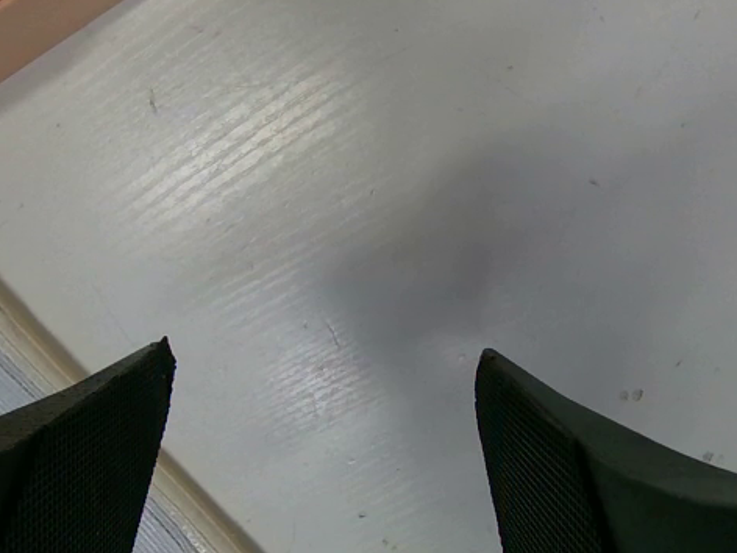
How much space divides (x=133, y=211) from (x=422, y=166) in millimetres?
111

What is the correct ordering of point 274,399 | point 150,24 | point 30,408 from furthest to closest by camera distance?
point 274,399 > point 150,24 > point 30,408

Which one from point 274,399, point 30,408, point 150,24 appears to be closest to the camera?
point 30,408

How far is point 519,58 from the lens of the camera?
21.6cm

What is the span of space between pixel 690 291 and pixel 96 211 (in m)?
0.23

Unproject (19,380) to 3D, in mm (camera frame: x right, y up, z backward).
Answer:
(-141, -42, -239)

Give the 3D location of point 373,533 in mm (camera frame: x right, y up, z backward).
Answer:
(2, -108, -254)

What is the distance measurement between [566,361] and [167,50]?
18.8 centimetres

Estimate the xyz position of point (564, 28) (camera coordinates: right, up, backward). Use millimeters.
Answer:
(68, 86, -214)

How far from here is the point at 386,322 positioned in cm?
23.6

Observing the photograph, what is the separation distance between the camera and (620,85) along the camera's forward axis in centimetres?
21.7

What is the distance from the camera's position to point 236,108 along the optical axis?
222 millimetres

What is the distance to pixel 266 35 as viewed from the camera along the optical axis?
217 millimetres

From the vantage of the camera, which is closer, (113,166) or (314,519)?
(113,166)

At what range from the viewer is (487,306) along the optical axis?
23.4 cm

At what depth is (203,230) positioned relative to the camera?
231 millimetres

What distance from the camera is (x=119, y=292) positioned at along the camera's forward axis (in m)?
0.24

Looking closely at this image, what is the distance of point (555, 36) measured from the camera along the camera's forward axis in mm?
215

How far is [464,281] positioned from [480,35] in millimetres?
88

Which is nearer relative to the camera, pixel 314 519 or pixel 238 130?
pixel 238 130

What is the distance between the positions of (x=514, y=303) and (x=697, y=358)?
0.238 feet
